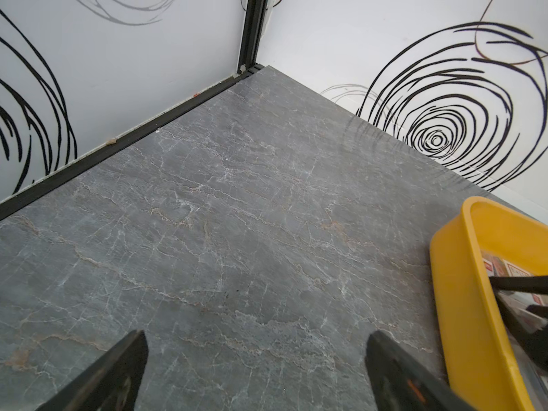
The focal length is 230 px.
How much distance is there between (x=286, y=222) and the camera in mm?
278

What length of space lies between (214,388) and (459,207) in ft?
1.453

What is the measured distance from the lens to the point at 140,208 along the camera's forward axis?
9.05 inches

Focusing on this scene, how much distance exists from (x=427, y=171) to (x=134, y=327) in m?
0.499

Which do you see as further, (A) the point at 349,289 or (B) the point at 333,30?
(B) the point at 333,30

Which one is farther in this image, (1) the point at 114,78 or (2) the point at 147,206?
(1) the point at 114,78

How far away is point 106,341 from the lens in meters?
0.162

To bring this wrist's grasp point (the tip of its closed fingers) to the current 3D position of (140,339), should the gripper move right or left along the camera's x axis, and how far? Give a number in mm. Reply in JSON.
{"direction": "left", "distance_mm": 45}

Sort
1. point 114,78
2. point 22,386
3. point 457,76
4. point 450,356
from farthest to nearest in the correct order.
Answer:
point 457,76 → point 114,78 → point 450,356 → point 22,386

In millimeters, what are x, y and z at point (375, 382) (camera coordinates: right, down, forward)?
(38, 63, 89)

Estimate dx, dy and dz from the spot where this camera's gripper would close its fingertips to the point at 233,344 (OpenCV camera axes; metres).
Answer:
(-0.027, 0.057, 0.094)

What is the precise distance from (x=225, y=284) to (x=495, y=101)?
0.535 metres

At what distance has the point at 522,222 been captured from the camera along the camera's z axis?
297 mm

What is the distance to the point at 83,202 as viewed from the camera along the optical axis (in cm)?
21.4

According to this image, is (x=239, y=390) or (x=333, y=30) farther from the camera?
(x=333, y=30)

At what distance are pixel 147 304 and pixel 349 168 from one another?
32.6 centimetres

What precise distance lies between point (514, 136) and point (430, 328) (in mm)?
400

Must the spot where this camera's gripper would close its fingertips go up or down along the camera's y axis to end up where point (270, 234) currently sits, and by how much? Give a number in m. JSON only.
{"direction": "up", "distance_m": 0.021}

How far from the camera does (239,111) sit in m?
0.379

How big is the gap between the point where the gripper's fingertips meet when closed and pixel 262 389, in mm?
118

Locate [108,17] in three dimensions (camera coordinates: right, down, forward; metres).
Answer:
(-0.189, -0.201, 0.250)

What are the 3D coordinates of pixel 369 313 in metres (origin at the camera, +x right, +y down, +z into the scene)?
(0.097, 0.105, 0.244)

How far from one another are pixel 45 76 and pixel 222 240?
24.4 centimetres

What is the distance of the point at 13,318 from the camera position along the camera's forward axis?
0.152m

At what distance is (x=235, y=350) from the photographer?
0.186m

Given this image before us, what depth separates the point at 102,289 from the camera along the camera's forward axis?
0.179 meters

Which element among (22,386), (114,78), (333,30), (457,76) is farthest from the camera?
(333,30)
